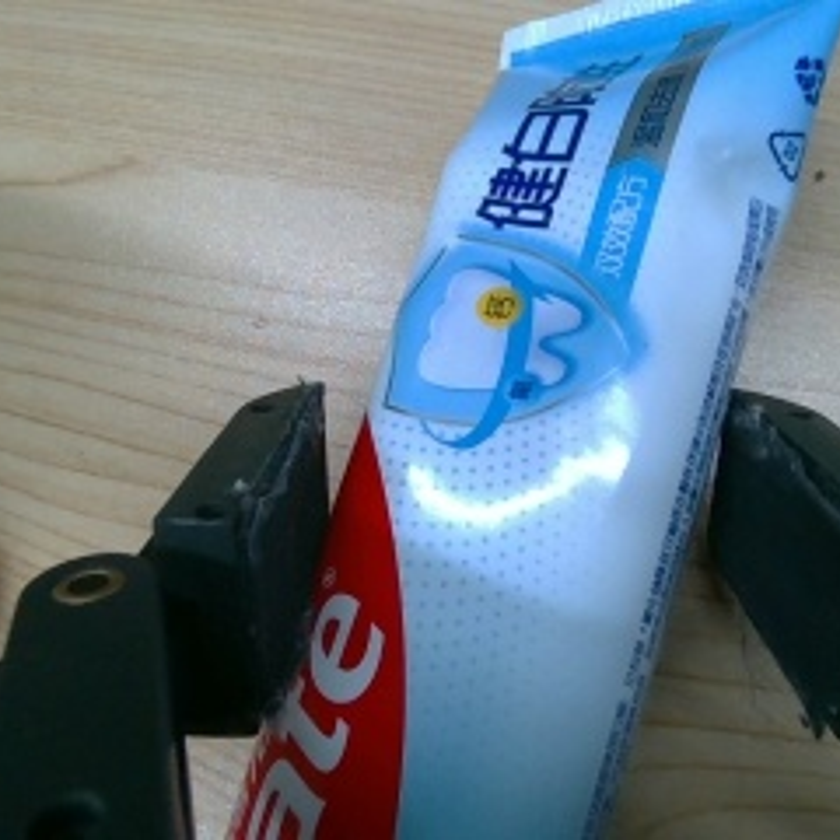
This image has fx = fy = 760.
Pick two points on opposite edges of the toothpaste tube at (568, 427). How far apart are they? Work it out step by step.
Physical span ~ 4.1 cm
Opposite edges: (383, 370), (707, 470)
Span in pixels = sqrt((707 - 383)**2 + (470 - 370)**2) = 339 px
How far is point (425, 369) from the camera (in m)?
0.09
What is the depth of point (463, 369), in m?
0.09
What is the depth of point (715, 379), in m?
0.09
